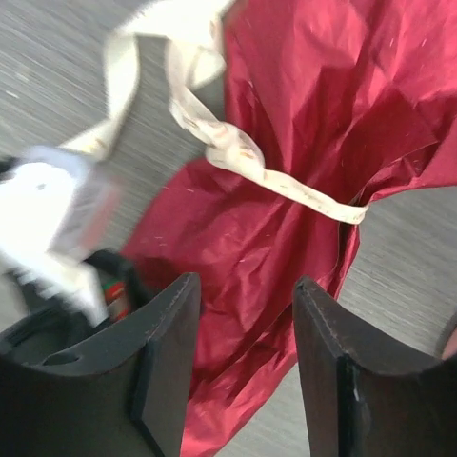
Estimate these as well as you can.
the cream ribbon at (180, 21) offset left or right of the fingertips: Left 4.7 cm.
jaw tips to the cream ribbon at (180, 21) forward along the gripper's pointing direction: 22.2 cm.
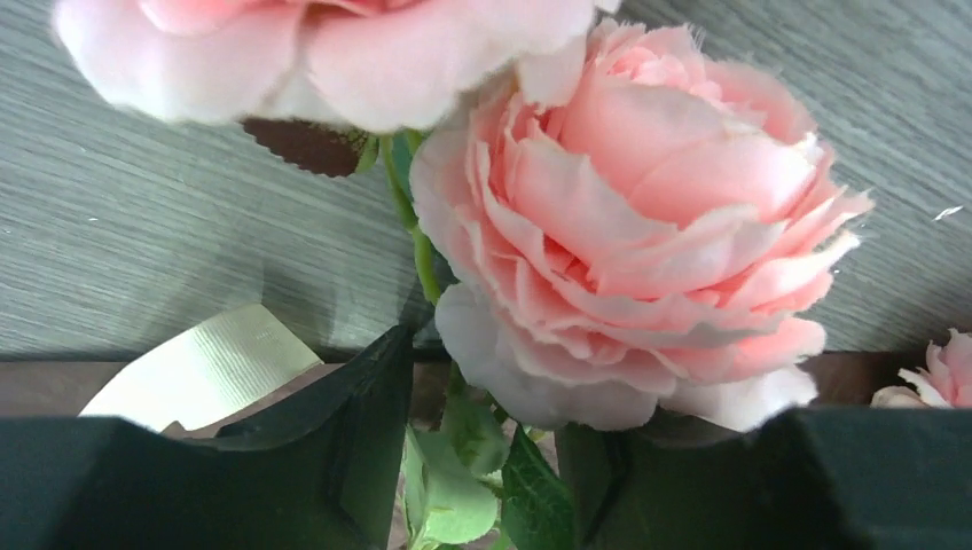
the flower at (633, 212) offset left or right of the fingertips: Right 2.3 cm.
